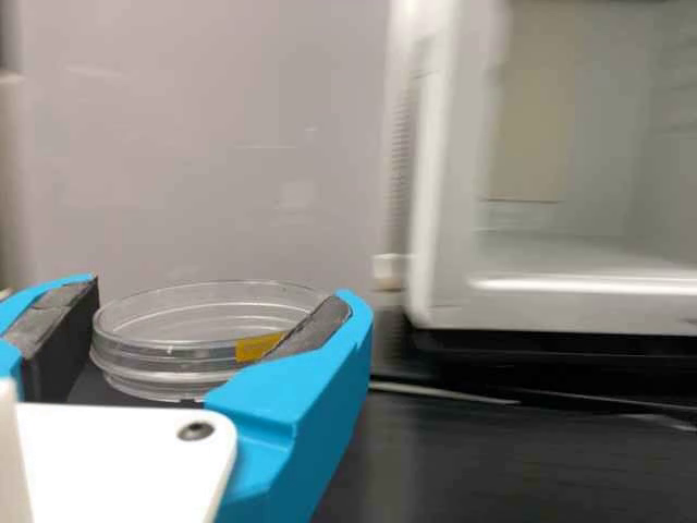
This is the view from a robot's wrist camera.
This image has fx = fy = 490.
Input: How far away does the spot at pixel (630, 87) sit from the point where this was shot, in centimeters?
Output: 52.3 centimeters
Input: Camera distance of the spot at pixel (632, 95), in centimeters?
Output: 52.6 centimeters
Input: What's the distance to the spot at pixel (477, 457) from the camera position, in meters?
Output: 0.255 meters
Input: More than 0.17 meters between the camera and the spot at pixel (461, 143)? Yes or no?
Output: yes
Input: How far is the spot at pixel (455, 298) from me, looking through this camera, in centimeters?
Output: 33.1 centimeters
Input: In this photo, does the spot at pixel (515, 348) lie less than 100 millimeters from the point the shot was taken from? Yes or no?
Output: no
